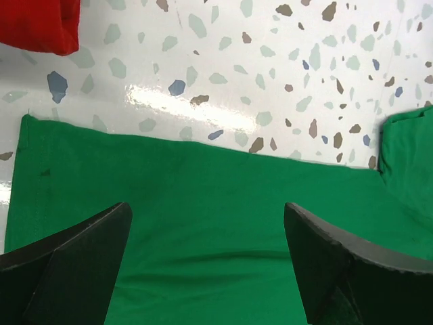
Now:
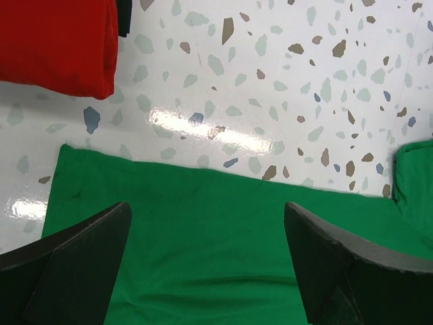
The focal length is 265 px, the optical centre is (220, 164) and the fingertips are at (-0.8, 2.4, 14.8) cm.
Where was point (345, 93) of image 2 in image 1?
[334, 61]
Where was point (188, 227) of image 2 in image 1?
[172, 204]
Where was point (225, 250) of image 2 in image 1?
[212, 226]
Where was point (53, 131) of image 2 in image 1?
[12, 100]
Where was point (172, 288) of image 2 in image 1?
[157, 267]
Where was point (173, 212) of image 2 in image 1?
[155, 188]
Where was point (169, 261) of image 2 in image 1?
[153, 240]
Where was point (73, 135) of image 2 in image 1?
[37, 104]
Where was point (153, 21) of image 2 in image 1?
out of view
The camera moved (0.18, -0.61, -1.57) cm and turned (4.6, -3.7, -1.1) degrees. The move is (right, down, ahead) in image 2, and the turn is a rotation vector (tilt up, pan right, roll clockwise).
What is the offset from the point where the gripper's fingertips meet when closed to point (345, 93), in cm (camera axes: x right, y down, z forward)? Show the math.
Match in image 1: (334, 61)
Lens distortion: small
Corrected for the turn = (334, 61) rotated by (-4.6, 3.7, 1.1) degrees = (353, 84)
Shift in y = 84 − 93 = -9 px, too small to triangulate
Estimated depth ≈ 30.3 cm
Right of the camera = (x − centre x) × depth ÷ focal length = (345 − 220) × 30.3 ÷ 265 = 14.3 cm
Down from the camera = (y − centre y) × depth ÷ focal length = (93 − 164) × 30.3 ÷ 265 = -8.1 cm
Offset = (right, down, depth) − fingertips = (14.3, -8.1, 30.3) − (-0.8, 2.4, 14.8) = (15.1, -10.5, 15.5) cm
Is that point where the fingertips would close? no
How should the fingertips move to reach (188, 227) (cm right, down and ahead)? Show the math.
Match in image 1: (172, 204)
Lens distortion: small
Corrected for the turn = (172, 204) rotated by (-4.6, 3.7, 1.1) degrees = (188, 225)
Shift in y = 225 − 227 = -2 px, too small to triangulate
Estimated depth ≈ 25.0 cm
Right of the camera = (x − centre x) × depth ÷ focal length = (188 − 220) × 25.0 ÷ 265 = -3.0 cm
Down from the camera = (y − centre y) × depth ÷ focal length = (227 − 164) × 25.0 ÷ 265 = 5.9 cm
Offset = (right, down, depth) − fingertips = (-3.0, 5.9, 25.0) − (-0.8, 2.4, 14.8) = (-2.2, 3.5, 10.2) cm
Is that point where the fingertips would close? no
